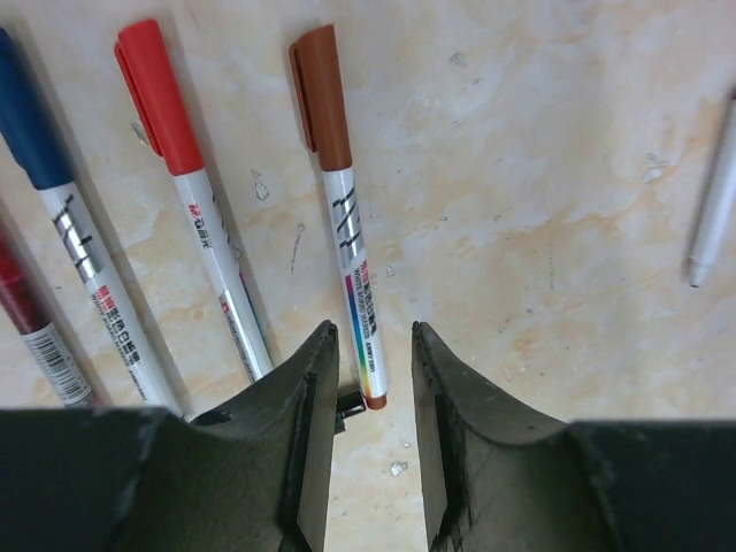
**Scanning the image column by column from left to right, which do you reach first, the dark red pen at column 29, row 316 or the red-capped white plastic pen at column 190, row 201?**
The dark red pen.

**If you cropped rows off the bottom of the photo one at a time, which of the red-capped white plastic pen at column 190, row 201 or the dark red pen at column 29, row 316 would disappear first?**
The dark red pen.

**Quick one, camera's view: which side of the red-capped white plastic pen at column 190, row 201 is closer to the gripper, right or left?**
Right.

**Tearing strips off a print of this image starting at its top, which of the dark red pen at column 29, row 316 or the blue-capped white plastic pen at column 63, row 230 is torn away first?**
The blue-capped white plastic pen.

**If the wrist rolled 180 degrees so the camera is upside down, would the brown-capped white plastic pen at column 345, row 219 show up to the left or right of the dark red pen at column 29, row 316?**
Left.

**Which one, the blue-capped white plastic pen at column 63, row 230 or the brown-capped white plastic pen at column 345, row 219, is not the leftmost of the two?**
The brown-capped white plastic pen.

